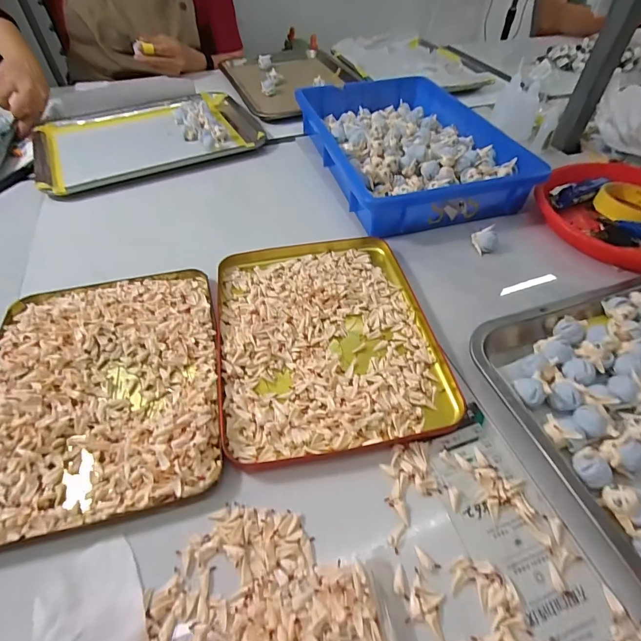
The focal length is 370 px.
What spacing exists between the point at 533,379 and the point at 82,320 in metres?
0.417

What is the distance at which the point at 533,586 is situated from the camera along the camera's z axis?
238mm

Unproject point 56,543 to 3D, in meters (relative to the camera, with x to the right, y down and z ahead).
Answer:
(-0.179, 0.151, 0.250)

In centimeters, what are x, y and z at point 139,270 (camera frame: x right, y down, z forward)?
(-26.1, -7.1, 53.3)

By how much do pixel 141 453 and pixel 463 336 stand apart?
0.995 ft

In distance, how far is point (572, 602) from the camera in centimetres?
23.2

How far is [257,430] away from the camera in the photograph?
0.301m

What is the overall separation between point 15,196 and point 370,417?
1.946 ft

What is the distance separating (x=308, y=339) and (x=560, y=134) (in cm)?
55.9

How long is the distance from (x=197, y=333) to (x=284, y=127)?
0.491 metres

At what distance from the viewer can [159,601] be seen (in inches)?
9.10

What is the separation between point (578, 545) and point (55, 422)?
0.400m

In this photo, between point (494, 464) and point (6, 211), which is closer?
point (494, 464)

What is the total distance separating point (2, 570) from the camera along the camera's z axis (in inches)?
9.48

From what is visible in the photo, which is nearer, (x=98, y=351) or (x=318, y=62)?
(x=98, y=351)

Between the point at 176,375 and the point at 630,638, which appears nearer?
the point at 630,638

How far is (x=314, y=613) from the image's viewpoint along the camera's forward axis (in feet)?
0.741

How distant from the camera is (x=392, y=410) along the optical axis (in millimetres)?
307

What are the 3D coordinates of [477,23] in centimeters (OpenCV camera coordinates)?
(92.0, -174.2, 216.8)

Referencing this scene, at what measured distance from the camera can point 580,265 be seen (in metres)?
0.425

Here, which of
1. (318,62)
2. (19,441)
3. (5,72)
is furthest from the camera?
(318,62)

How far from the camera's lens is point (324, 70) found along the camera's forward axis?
852 millimetres

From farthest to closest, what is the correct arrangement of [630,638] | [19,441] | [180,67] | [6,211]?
[180,67] → [6,211] → [19,441] → [630,638]
